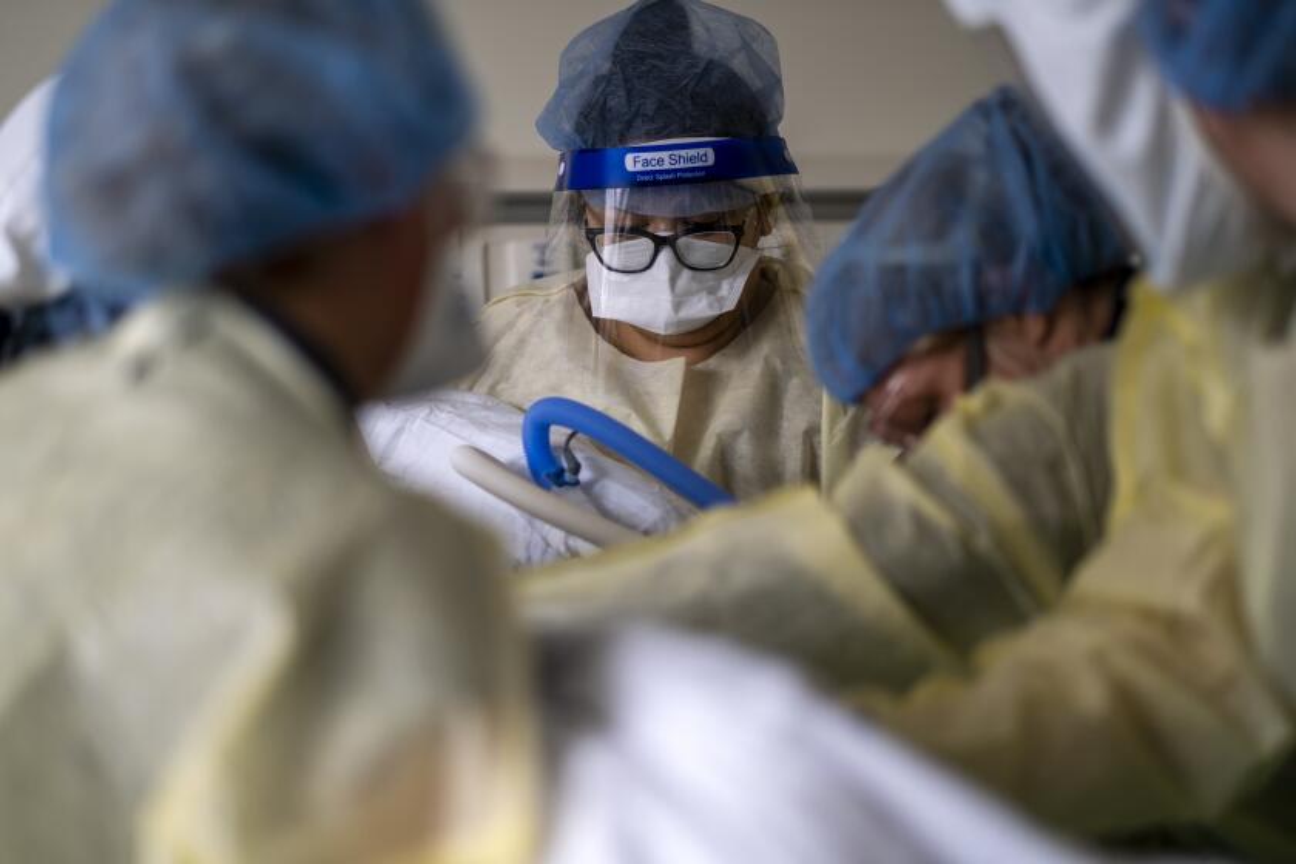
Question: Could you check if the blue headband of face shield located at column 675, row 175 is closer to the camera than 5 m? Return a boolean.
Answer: True

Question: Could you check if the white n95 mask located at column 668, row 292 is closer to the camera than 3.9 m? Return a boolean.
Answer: True

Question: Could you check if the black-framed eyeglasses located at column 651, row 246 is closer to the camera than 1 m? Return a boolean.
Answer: False

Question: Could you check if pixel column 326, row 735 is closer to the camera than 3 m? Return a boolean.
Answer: True

